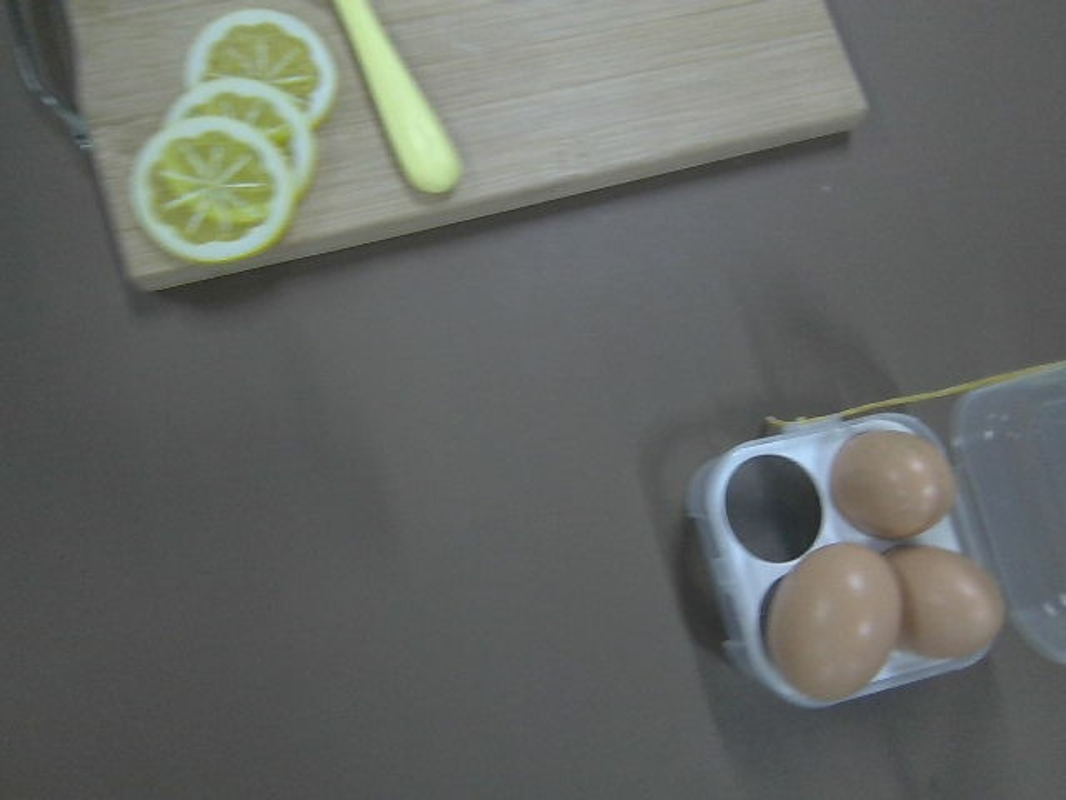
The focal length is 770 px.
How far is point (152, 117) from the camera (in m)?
0.310
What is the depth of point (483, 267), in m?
0.335
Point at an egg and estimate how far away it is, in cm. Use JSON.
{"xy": [835, 612], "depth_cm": 26.8}
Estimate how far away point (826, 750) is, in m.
0.318
